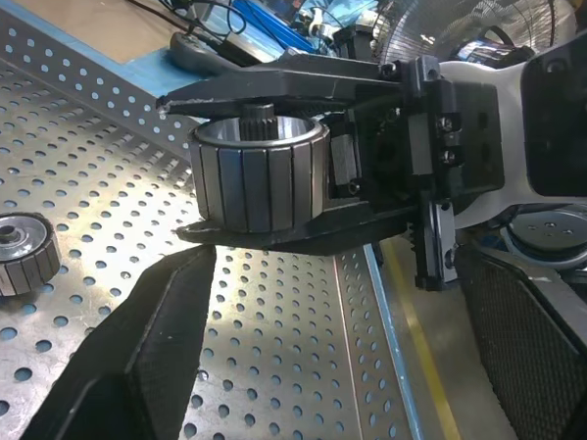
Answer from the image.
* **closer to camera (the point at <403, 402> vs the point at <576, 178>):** point at <576, 178>
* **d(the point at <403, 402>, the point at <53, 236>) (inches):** 8.2
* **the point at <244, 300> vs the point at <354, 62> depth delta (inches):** 5.6
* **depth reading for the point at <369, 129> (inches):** 5.5
